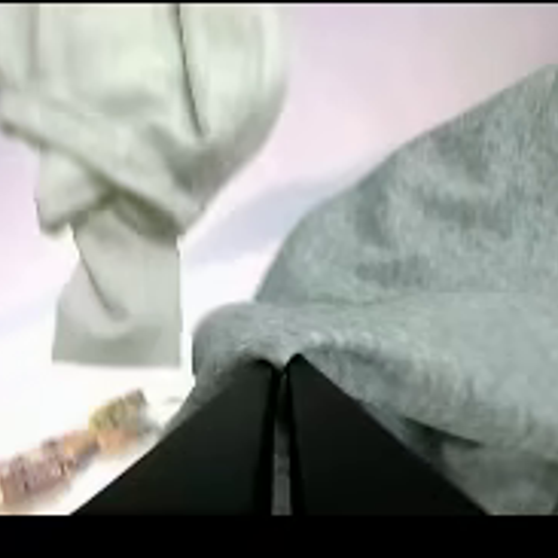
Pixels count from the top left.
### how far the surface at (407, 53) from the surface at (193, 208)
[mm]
303 millimetres

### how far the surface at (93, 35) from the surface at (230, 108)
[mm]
114 millimetres

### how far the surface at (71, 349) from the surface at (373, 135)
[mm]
340 millimetres

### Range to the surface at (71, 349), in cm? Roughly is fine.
57 centimetres

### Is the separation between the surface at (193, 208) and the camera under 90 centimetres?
Yep

